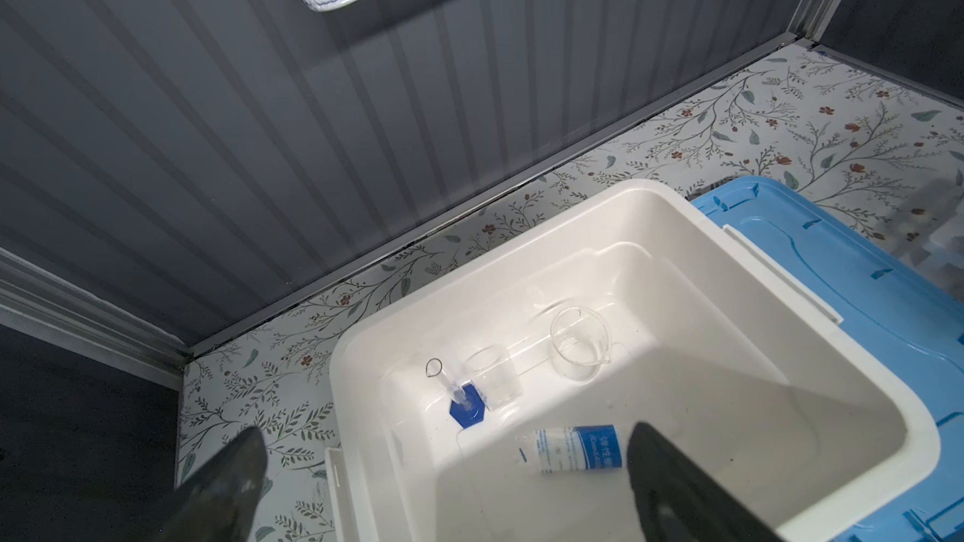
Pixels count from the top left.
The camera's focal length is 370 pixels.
### where's the white blue-labelled bottle from the tool tip, lateral vertical and depth
Report lengths in inches. Reply in plain English.
4.9 in right, 9.4 in down and 6.5 in forward in the gripper frame.

